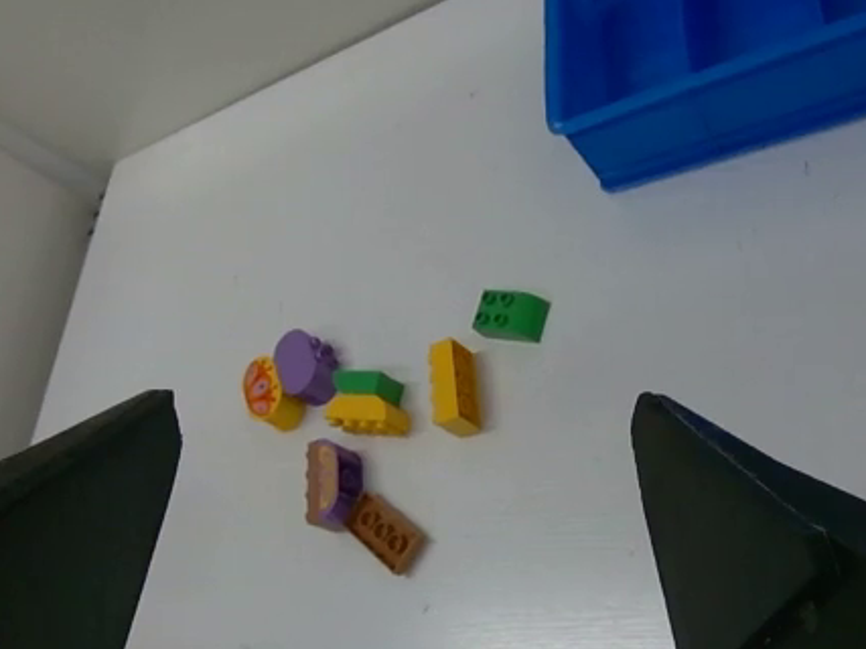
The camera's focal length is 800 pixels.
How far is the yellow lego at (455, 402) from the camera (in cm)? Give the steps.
Real size ≈ 6.9 cm
Endpoints: (449, 339), (459, 436)
Apparent size = sqrt((459 - 449)^2 + (436 - 339)^2) = 98 px
Distance from the camera = focal length * real size / apparent size = 800 * 6.9 / 98 = 56.3 cm
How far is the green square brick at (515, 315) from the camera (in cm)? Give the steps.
Real size ≈ 5.0 cm
Endpoints: (477, 310), (545, 320)
Apparent size = sqrt((545 - 477)^2 + (320 - 310)^2) = 69 px
Distance from the camera = focal length * real size / apparent size = 800 * 5.0 / 69 = 58.0 cm
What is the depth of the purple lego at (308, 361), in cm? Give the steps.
Real size ≈ 4.9 cm
Endpoints: (293, 394), (320, 339)
Apparent size = sqrt((320 - 293)^2 + (394 - 339)^2) = 61 px
Distance from the camera = focal length * real size / apparent size = 800 * 4.9 / 61 = 64.3 cm
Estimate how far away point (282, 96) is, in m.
0.897
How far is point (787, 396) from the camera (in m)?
0.455
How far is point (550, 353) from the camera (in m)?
0.557
